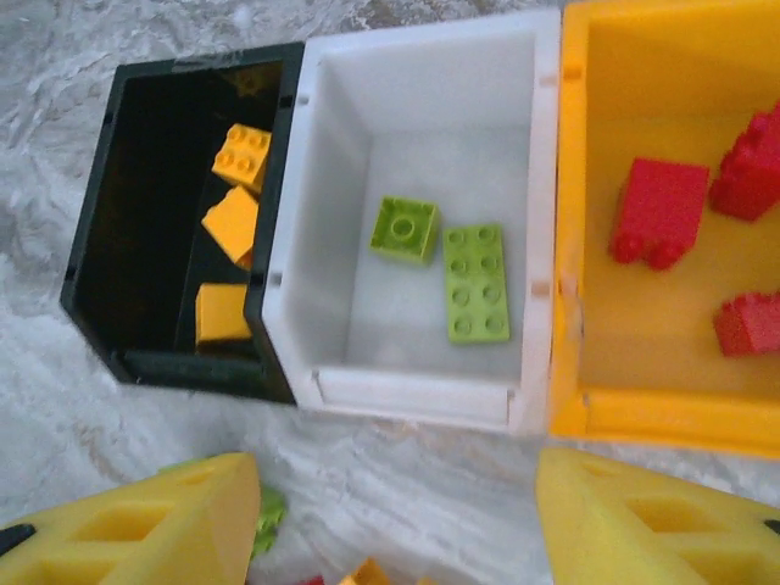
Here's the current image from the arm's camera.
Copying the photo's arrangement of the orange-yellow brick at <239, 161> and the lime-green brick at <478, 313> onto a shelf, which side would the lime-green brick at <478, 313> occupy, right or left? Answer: Right
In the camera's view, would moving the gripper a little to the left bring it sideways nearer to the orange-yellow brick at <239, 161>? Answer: Yes
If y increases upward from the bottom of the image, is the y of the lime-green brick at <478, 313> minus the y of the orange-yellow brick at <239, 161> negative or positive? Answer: Negative
